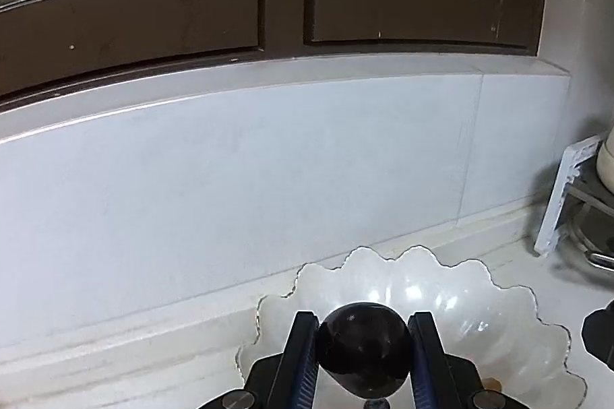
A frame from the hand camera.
I'd like to know the width of the dark round fruit @ (365,342). Answer in cm. Roughly is fine. Leave out the unit. 3
Camera distance of the white scalloped bowl in cm? Roughly is fine. Leave out the unit. 39
Quick one: depth of the dark round fruit @ (365,342) in cm? Roughly is fine. Leave out the unit. 11
Now find how far the dark round fruit @ (365,342) is from the white scalloped bowl @ (488,324). Answer in cm. Roughly is fine. Leave out the unit. 32
